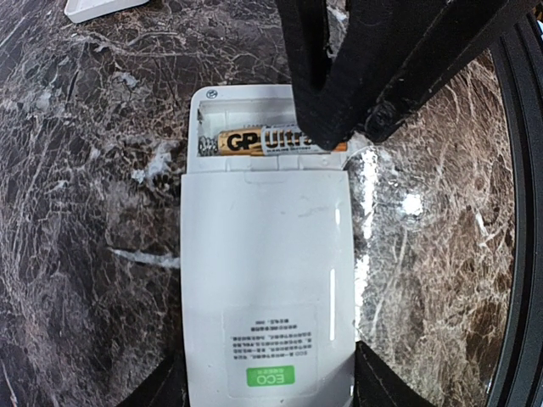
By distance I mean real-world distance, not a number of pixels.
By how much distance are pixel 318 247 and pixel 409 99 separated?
50 mm

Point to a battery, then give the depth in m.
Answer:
(254,141), 0.093 m

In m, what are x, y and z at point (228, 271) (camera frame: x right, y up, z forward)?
(-0.011, -0.020, 0.084)

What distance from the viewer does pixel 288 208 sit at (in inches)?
3.48

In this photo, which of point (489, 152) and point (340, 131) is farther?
point (489, 152)

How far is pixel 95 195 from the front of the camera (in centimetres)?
10.5

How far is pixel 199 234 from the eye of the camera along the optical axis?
3.40 inches

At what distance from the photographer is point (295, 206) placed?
89 mm

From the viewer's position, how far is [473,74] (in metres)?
0.121

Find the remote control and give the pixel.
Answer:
(267, 254)

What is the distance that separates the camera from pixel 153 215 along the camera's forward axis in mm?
104

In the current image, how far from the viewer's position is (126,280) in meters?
0.100

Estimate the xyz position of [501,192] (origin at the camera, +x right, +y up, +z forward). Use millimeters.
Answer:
(116, 6, 110)

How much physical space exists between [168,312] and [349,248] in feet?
0.222

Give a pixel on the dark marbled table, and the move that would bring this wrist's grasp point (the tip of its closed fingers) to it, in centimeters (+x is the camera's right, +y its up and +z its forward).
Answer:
[85, 212], offset (-7.6, 5.1, 1.1)

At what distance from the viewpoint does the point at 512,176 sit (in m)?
0.111

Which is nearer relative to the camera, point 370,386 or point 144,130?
point 370,386

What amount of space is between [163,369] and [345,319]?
0.188 ft

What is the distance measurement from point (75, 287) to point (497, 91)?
23.3cm
